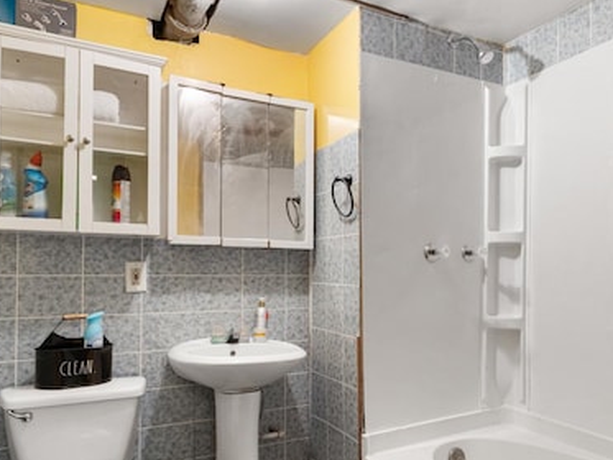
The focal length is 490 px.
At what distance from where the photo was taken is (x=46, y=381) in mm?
1830

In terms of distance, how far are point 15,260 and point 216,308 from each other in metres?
0.77

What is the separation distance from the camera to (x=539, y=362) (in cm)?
199

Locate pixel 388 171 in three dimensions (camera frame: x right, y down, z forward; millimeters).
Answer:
(348, -237, 2032)

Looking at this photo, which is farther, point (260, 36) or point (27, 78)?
point (260, 36)

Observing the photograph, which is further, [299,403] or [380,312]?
[299,403]

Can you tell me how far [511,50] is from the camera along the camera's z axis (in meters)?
2.26

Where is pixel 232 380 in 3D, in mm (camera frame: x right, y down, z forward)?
(-273, 576, 1887)

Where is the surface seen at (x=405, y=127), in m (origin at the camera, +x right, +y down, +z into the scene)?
(0.42, -0.43, 2.07)

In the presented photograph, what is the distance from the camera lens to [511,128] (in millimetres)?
2229

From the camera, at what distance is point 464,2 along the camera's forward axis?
202 cm

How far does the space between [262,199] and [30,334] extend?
3.46 ft

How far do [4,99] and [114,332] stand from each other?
3.06 ft

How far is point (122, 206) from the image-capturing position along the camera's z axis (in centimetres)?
203

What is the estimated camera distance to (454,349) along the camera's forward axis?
6.90ft

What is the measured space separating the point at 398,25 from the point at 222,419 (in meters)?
1.80

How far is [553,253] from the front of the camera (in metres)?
1.97

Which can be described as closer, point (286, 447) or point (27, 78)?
point (27, 78)

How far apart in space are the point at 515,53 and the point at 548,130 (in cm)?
45

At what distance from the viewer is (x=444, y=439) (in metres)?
2.00

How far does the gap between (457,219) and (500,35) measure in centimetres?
88
